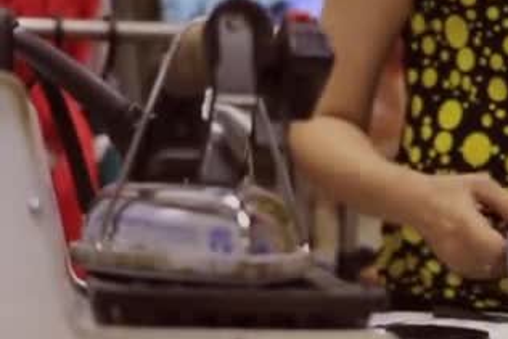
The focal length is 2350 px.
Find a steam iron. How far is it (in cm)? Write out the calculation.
Pixel: (219, 179)
Edges: (184, 323), (258, 5)
Apparent span = √((258 − 184)² + (323 − 5)²) = 326 px
Actual span ≈ 26.0 cm
Depth = focal length × actual span ÷ apparent span = 2350 × 26.0 ÷ 326 = 187.4 cm
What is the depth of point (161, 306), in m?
1.828
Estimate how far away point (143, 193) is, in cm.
186.5
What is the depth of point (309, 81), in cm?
190.0
